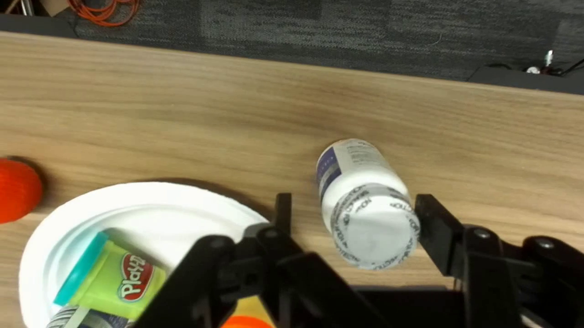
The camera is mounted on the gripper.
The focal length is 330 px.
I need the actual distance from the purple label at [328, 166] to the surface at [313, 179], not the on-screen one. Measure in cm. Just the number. 5.4
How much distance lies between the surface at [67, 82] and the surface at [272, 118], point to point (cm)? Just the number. 13.1
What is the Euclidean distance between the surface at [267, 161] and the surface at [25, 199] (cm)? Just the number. 15.5
